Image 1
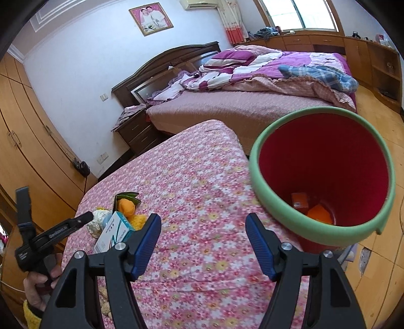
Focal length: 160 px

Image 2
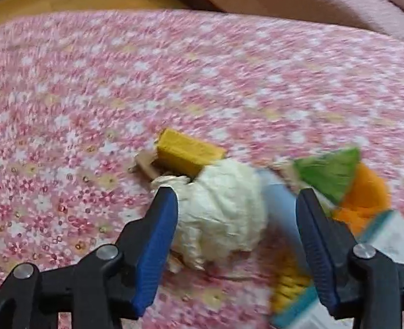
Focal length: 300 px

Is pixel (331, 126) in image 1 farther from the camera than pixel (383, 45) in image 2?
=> No.
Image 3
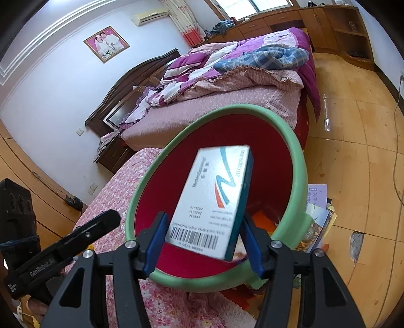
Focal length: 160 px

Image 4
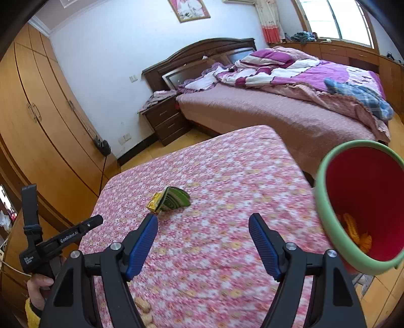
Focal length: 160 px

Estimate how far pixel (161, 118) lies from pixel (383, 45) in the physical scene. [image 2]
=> 12.2 in.
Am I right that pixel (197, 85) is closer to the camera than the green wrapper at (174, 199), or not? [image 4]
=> No.
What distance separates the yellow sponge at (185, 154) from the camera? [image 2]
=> 6.9 in.
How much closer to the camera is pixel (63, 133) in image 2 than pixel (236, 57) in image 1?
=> 40.0 in.
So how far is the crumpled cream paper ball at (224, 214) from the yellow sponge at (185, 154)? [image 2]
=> 2.0 in.
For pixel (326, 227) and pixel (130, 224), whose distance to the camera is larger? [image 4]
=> Pixel (130, 224).
